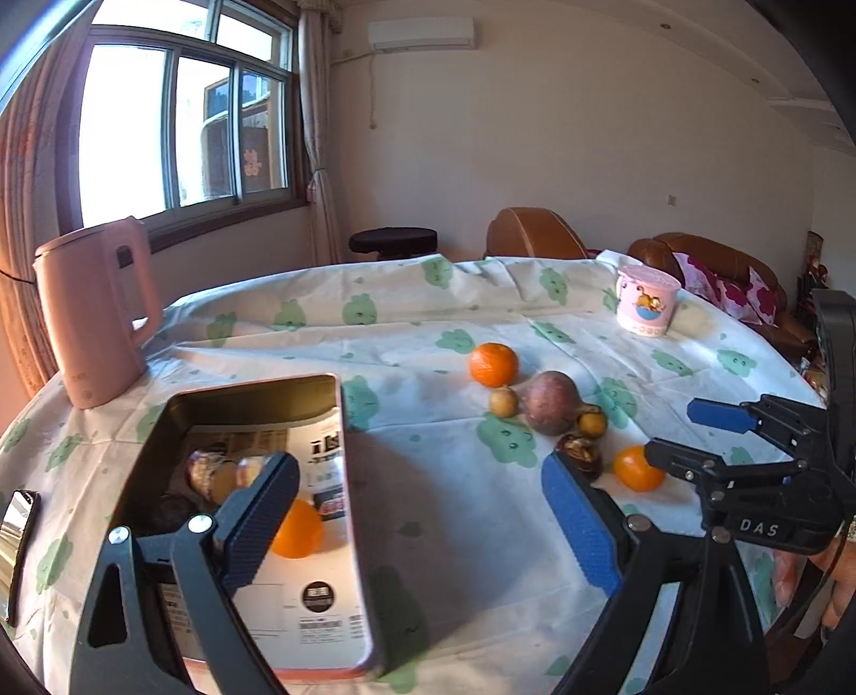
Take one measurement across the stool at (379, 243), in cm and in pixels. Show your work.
Actual span ≈ 57.0 cm
Endpoints: (348, 245), (436, 241)
Span in pixels = √((436 − 348)² + (245 − 241)²) = 88 px
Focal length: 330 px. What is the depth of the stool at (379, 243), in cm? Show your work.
Depth = focal length × actual span ÷ span in pixels = 330 × 57.0 ÷ 88 = 213.8 cm
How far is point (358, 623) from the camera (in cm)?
12.0
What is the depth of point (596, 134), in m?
1.748
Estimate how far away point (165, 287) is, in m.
0.987
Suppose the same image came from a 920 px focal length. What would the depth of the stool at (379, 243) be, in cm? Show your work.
Depth = focal length × actual span ÷ span in pixels = 920 × 57.0 ÷ 88 = 595.9 cm
